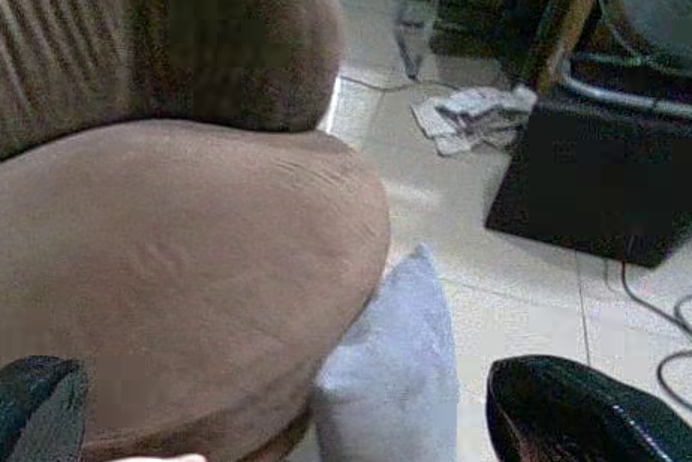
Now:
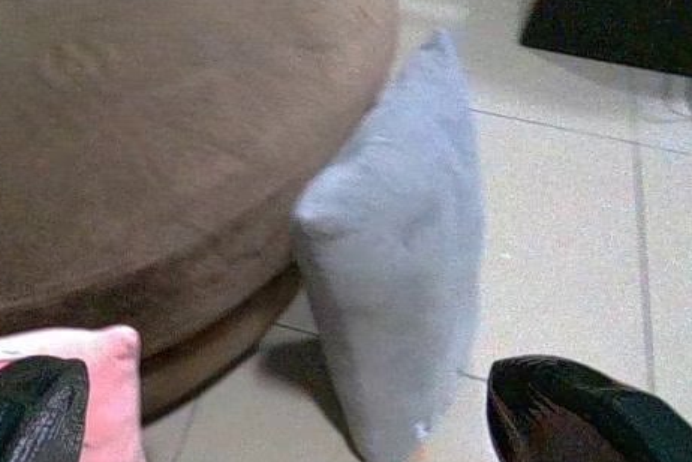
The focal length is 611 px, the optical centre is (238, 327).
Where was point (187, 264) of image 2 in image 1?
[232, 416]
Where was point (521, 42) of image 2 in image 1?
[485, 226]
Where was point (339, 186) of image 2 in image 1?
[350, 363]
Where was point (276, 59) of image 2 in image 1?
[302, 262]
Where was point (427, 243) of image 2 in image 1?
[417, 407]
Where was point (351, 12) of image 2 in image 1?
[356, 226]
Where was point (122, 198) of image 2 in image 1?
[189, 366]
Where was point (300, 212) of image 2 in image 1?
[321, 381]
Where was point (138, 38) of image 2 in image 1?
[201, 242]
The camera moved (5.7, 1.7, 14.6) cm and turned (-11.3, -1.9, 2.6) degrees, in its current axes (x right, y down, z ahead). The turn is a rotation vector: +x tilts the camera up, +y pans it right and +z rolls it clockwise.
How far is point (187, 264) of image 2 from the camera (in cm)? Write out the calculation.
Same point in image 1: (232, 416)
Lens distortion: small
Without the rotation = (232, 416) rotated by (11.3, 1.9, -2.6) degrees = (254, 295)
Parallax in x = 254 - 187 = 67 px
Pixels from centre = 254 - 238 = 16 px
Depth = (focal length * move right - pixels from centre * move ahead) / parallax = (611 * 5.7 - 16 * 14.6) / 67 = (3482.7 - 233.6) / 67 = 3249.1 / 67 = 48.5 cm
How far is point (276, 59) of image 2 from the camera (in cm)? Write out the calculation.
Same point in image 1: (302, 262)
Lens distortion: small
Without the rotation = (302, 262) rotated by (11.3, 1.9, -2.6) degrees = (320, 132)
Parallax in y = 132 - 59 = 73 px
Pixels from centre = 132 - 327 = -195 px
Depth = (focal length * move down - pixels from centre * move ahead) / parallax = (611 * 1.7 - (-195) * 14.6) / 73 = (1038.7 - (-2847)) / 73 = 3885.7 / 73 = 53.2 cm
